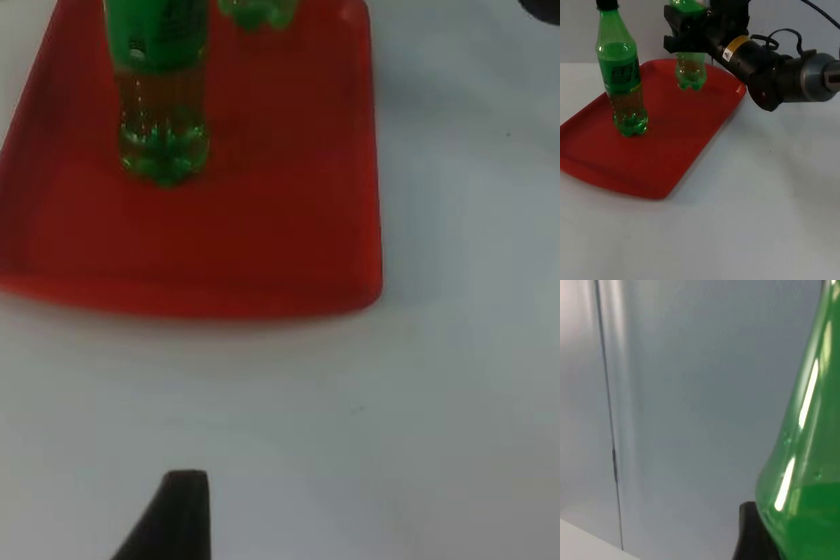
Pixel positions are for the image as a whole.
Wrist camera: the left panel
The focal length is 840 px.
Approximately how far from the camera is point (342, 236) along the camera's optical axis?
54.6 centimetres

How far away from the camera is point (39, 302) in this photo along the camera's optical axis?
49.5 cm

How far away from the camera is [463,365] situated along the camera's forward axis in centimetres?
48.8

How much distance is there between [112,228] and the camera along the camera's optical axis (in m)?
0.535

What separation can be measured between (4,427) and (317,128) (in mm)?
311

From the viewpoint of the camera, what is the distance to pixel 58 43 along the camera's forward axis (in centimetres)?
64.1

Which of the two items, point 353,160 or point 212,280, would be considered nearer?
point 212,280

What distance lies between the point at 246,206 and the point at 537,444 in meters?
0.233

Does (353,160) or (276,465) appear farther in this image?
(353,160)

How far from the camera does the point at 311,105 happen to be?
2.078 ft

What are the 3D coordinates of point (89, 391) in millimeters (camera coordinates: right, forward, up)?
(-105, 457, -62)

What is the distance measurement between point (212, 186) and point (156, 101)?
0.076 m

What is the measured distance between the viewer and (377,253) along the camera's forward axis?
1.733ft

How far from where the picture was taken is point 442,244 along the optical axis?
55.3cm

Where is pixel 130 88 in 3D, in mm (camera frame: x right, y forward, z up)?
(-91, 509, 117)

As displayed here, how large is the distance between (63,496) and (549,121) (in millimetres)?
447
